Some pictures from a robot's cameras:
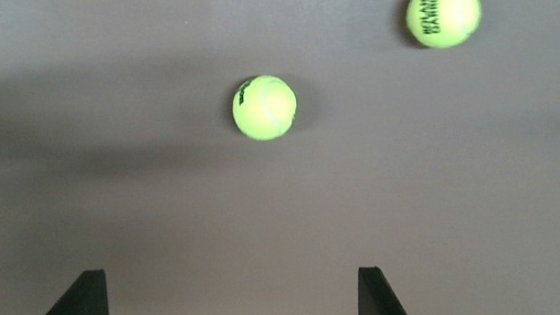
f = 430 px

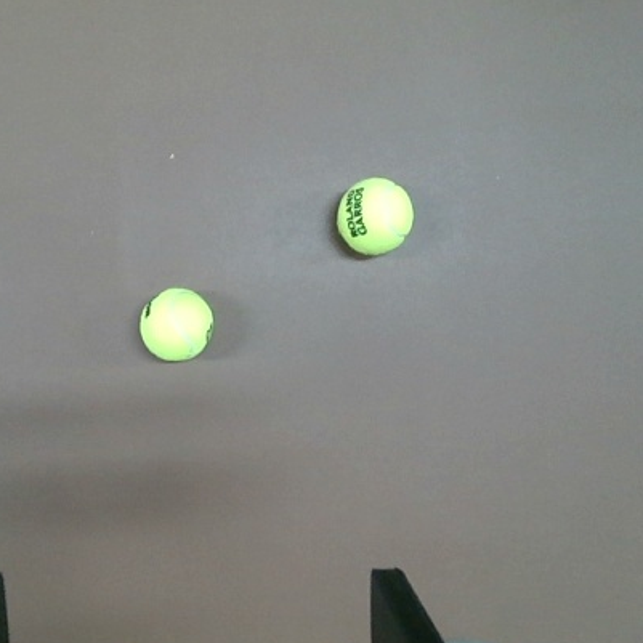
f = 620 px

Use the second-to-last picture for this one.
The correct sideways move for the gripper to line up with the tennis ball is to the right.
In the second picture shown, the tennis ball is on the left.
